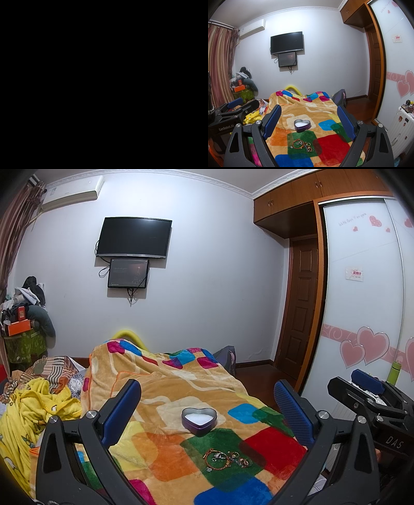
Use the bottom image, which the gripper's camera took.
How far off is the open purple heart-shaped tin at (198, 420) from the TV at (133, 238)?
1.585 m.
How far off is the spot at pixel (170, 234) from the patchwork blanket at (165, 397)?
1.498 m.
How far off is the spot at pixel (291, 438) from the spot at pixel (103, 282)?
1.777 m.
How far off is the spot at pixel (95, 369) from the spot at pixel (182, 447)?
0.612 m.
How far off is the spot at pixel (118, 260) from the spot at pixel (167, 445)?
1.528 m.
